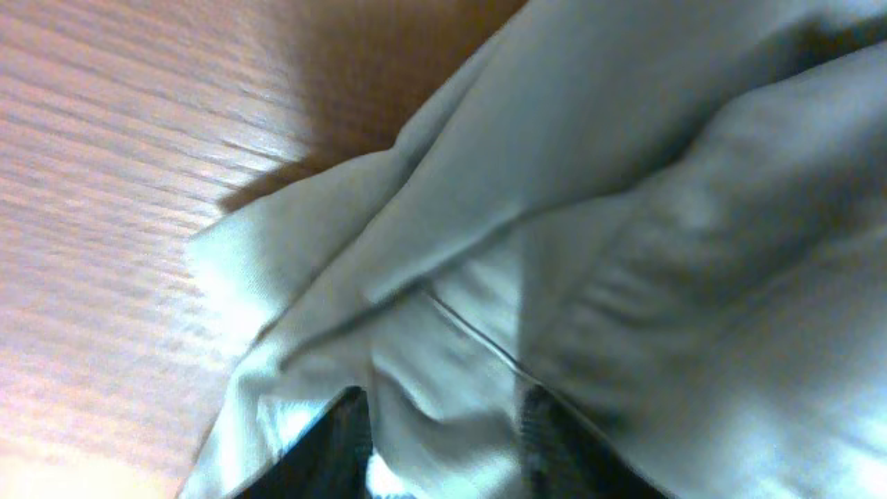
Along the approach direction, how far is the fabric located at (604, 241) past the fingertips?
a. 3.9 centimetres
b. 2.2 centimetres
b
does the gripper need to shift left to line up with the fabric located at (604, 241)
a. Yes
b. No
b
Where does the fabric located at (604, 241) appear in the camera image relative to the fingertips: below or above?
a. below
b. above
b
